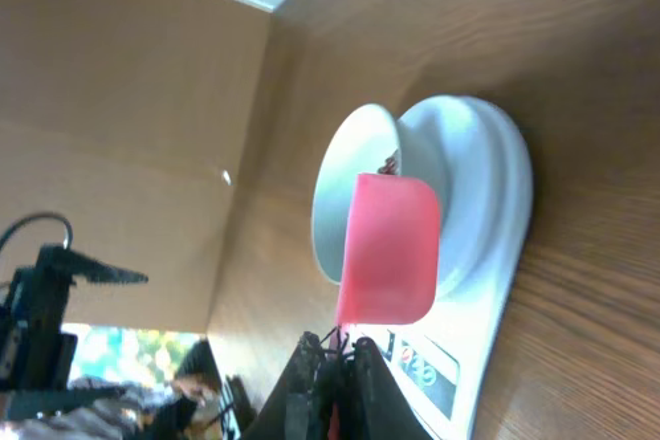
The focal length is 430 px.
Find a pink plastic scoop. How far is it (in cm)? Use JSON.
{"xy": [386, 296], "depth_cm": 10.9}
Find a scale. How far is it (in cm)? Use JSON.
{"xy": [436, 349], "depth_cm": 27.9}
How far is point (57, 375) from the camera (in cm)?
37.4
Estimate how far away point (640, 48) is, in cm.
21.6
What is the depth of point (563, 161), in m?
0.24
